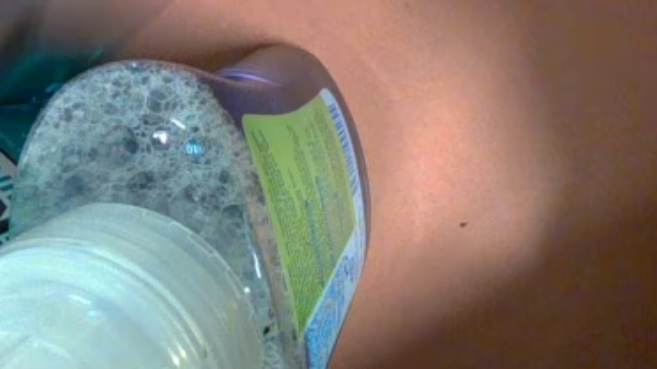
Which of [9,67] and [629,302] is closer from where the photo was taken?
[9,67]

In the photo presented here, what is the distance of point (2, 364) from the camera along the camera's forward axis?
73 mm

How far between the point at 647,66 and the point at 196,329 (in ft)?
0.484

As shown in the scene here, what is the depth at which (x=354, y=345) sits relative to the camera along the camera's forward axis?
205 mm

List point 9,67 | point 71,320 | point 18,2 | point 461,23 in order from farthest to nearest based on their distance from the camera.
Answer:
point 461,23, point 9,67, point 18,2, point 71,320

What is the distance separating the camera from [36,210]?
10.3 centimetres

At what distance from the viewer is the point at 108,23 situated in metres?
0.172

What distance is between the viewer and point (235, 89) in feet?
0.357

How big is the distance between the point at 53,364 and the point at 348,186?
0.332 feet

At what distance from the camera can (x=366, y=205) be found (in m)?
0.186

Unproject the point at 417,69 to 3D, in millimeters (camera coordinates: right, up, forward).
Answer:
(28, 36, 180)

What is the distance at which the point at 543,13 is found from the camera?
168mm

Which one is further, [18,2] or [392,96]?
[392,96]

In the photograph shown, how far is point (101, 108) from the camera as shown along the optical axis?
96 mm

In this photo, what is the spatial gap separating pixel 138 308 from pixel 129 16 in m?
0.122

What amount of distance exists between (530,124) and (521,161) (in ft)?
0.038

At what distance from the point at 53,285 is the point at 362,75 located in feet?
0.407

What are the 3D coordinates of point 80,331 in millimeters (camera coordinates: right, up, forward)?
(-35, -21, 80)

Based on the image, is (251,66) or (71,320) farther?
(251,66)

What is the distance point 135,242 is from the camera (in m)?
0.089

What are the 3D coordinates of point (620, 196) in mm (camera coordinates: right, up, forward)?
(90, -4, 175)

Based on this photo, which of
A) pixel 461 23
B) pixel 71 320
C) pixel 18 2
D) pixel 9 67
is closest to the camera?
pixel 71 320

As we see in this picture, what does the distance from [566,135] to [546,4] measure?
0.128ft
